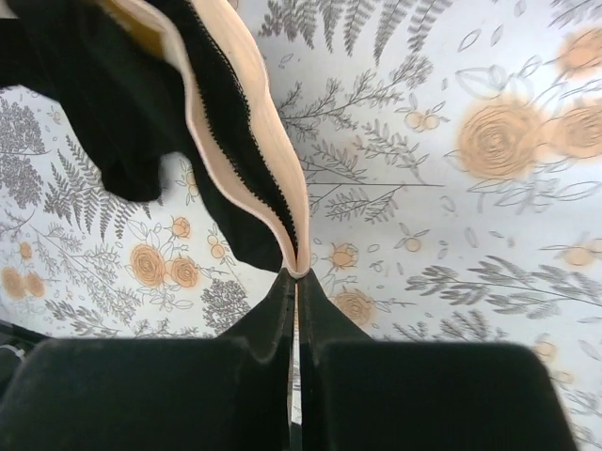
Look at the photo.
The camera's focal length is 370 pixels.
The z-distance from the camera to the point at (220,14) is thirteen centimetres.
The point at (410,291) appears at a camera distance of twenty-four centimetres.
The range from the camera to the point at (580,92) is nineteen centimetres.
Measured from the camera, the farther of the point at (409,304) and the point at (377,356) is the point at (409,304).
